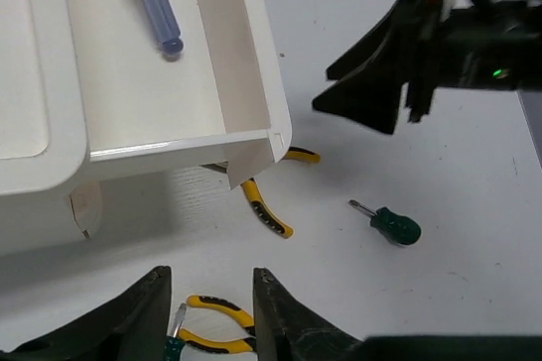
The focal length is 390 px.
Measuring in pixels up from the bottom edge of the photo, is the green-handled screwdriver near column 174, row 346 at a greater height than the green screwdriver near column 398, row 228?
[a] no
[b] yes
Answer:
[a] no
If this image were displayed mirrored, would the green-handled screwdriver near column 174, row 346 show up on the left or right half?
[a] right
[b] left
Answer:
[a] right
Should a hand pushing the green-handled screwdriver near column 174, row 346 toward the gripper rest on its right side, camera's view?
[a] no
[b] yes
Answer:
[a] no
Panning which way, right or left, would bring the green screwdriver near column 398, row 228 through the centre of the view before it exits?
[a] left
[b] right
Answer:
[b] right
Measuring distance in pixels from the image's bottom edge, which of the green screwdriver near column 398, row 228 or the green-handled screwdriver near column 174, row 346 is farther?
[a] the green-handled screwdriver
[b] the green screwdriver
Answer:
[b] the green screwdriver
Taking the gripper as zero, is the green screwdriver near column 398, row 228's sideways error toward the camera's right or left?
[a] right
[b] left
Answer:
[a] right
